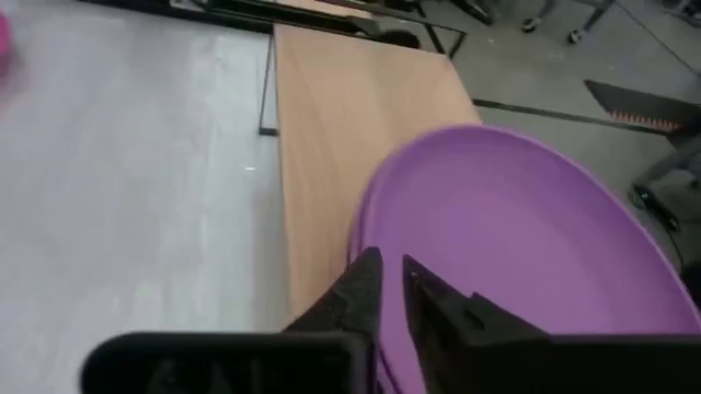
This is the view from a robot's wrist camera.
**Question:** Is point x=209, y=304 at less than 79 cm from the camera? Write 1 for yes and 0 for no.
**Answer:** 1

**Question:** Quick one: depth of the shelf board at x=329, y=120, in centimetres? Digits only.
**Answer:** 28.0

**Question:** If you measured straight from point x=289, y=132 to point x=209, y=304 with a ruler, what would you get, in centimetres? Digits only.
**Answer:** 17.4

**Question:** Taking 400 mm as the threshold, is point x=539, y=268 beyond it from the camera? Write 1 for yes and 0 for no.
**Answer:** 0

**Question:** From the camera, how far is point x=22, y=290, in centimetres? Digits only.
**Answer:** 28.2

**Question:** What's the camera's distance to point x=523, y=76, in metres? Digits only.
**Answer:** 2.516

